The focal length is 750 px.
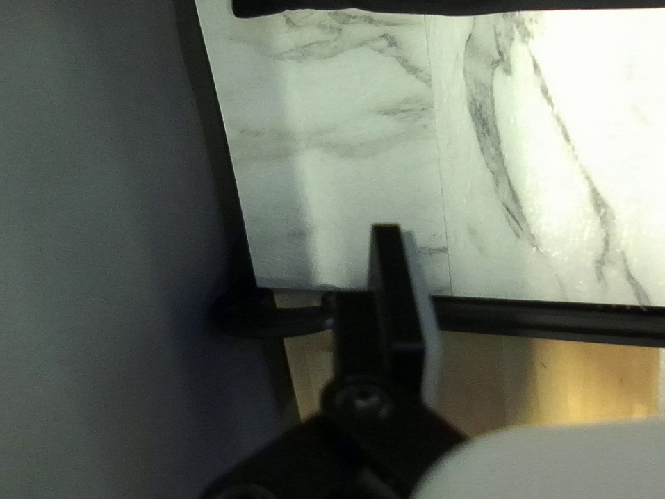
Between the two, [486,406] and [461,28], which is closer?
[461,28]

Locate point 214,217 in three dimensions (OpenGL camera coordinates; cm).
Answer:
(-9.1, 2.4, -57.2)

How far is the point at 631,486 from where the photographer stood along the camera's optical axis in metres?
0.071

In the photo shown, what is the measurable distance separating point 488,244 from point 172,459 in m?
0.274

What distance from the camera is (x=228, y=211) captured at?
57.6 cm

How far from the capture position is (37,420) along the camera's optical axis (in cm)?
42.4

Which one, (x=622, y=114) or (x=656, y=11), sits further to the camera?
(x=622, y=114)

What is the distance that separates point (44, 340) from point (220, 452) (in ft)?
0.734

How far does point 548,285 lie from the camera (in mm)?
511

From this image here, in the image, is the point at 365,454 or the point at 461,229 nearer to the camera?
the point at 365,454

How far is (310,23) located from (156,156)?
136 millimetres

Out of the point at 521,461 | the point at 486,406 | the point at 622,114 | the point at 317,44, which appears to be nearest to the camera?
the point at 521,461

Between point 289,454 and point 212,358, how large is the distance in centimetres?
49.8

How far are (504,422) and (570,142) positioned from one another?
0.236m

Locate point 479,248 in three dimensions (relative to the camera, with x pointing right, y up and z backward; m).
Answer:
(0.100, 0.001, -0.516)

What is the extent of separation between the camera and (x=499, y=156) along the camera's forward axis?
481 mm

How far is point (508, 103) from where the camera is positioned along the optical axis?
1.523ft

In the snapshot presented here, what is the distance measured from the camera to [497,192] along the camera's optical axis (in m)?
0.493

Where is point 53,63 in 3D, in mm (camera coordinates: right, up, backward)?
(-158, 105, -422)

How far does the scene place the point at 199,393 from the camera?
1.883ft

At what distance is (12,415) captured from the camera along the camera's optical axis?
408 millimetres

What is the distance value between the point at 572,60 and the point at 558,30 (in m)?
0.019

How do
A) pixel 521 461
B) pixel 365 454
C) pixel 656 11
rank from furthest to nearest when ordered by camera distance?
pixel 656 11 > pixel 365 454 > pixel 521 461
